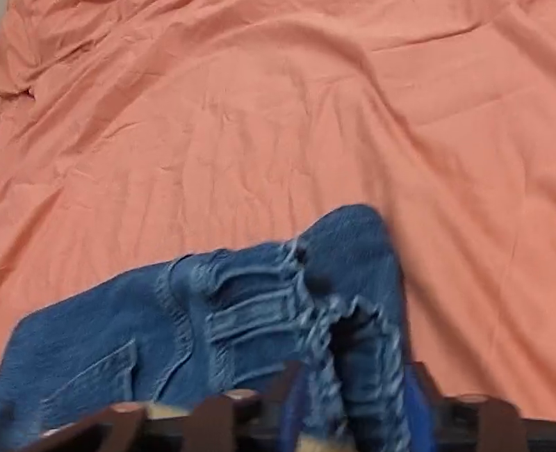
If you measured from the camera, would pixel (513, 130) or pixel (355, 129) be closer? -> pixel (513, 130)
Please tell me whether pixel (471, 420) or pixel (5, 294) is farther from the camera. -> pixel (5, 294)
Quick one: depth of pixel (461, 139)? Answer in centimetres. Roughly is fine. Leave out the unit. -> 27
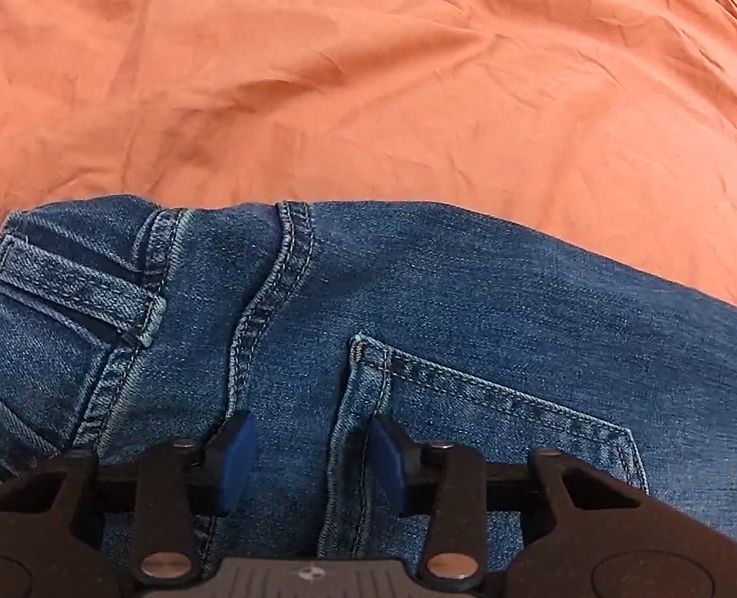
If you measured from the camera, would pixel (554, 44) or pixel (131, 405) be closer? -> pixel (131, 405)
Please tell me whether pixel (614, 578) or pixel (59, 325) is farther from the camera. -> pixel (59, 325)
Quick one: depth of pixel (125, 480)? Answer in centimetres. Roughly is fine. Leave out the unit. -> 8
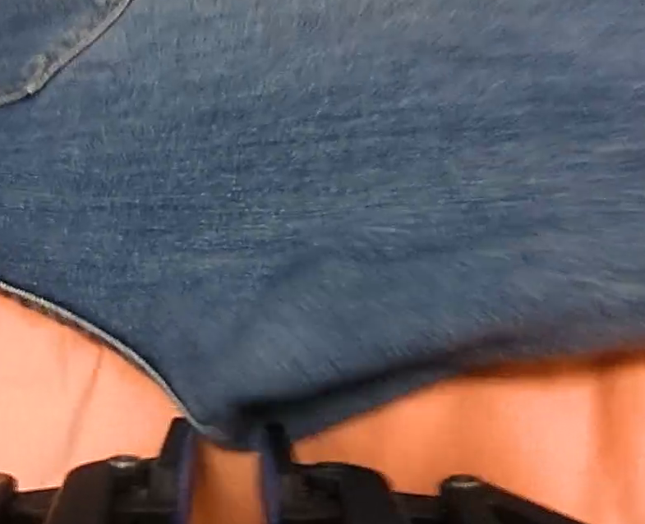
If you measured from the camera, would pixel (536, 432) or pixel (391, 511) be closer? -> pixel (391, 511)
Please tell me whether pixel (170, 513) or pixel (431, 380) is farther from the camera. -> pixel (431, 380)
Quick one: depth of pixel (643, 521)? Answer in centimetres. Roughly is fine. Leave out the unit. -> 13
